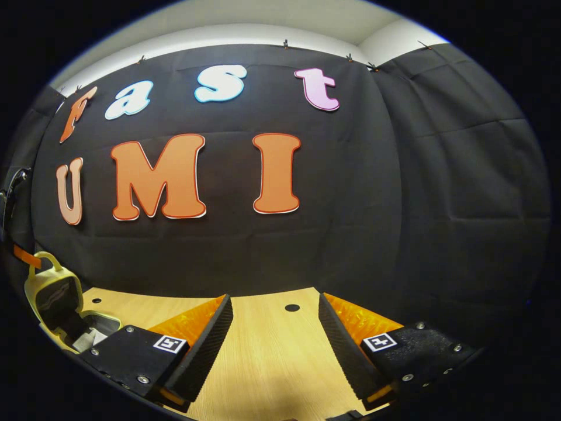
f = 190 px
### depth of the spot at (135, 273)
0.507 meters

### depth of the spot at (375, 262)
0.720 meters

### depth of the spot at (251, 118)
0.560 meters

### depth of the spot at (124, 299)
0.470 meters

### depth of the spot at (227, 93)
0.524 meters

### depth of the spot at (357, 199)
0.708 meters

